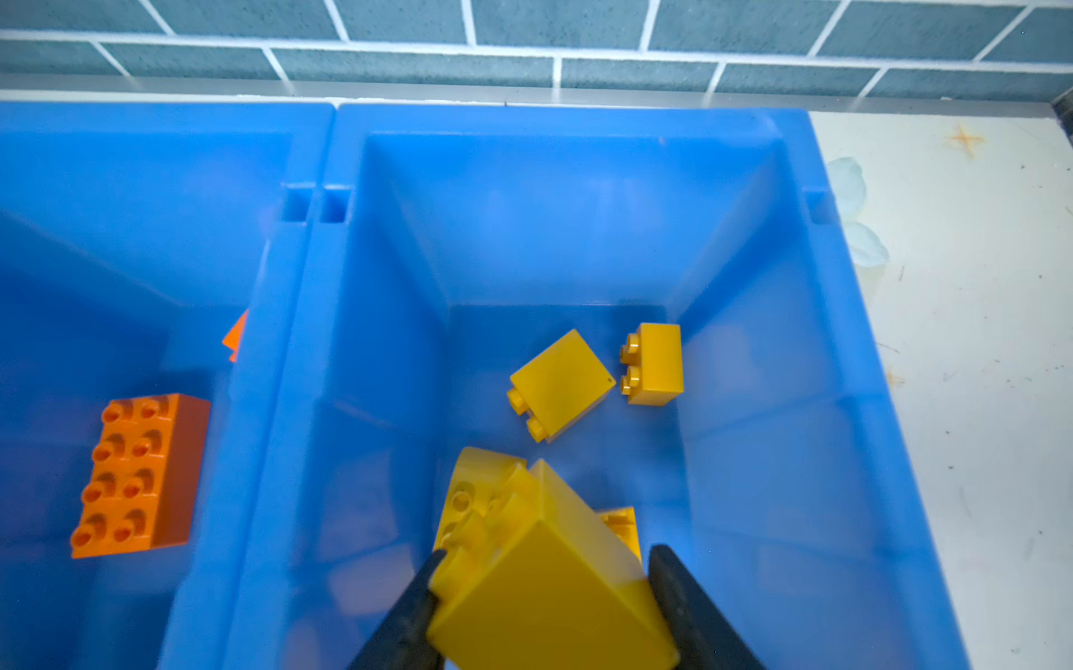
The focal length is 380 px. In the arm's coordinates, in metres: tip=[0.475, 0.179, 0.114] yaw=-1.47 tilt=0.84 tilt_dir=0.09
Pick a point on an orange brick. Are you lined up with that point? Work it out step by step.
Orange brick: pixel (139, 494)
Where the gripper would land if it went straight down: (542, 560)
Offset right in the picture ~ -0.172 m
Offset up in the picture ~ 0.014 m
Picture right, in the arm's axes = (cos(yaw), sin(yaw)) = (cos(-1.47), sin(-1.47)) = (0.101, -0.995)
Picture up, in the arm's axes = (-sin(yaw), cos(yaw)) = (0.995, 0.101)
Move = offset right * picture right + offset up * picture up = -0.172 * (0.101, -0.995) + 0.014 * (0.995, 0.101) = (-0.003, 0.173) m
Goal = tip + move = (0.475, 0.179) + (-0.003, 0.173) = (0.472, 0.352) m
Distance to move = sqrt((-0.003)**2 + 0.173**2) = 0.173 m
Lined up (within 0.02 m)? 0.173 >= 0.02, so no
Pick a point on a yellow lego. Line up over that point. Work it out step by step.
Yellow lego: pixel (564, 382)
Where the gripper would land if it went straight down: (542, 560)
Offset right in the picture ~ 0.010 m
Offset up in the picture ~ 0.061 m
Picture right, in the arm's axes = (cos(yaw), sin(yaw)) = (cos(-1.47), sin(-1.47)) = (0.101, -0.995)
Picture up, in the arm's axes = (-sin(yaw), cos(yaw)) = (0.995, 0.101)
Move = offset right * picture right + offset up * picture up = 0.010 * (0.101, -0.995) + 0.061 * (0.995, 0.101) = (0.062, -0.004) m
Goal = tip + move = (0.475, 0.179) + (0.062, -0.004) = (0.537, 0.175) m
Distance to move = sqrt(0.062**2 + (-0.004)**2) = 0.062 m
Lined up before the move (within 0.02 m)? 0.062 >= 0.02, so no
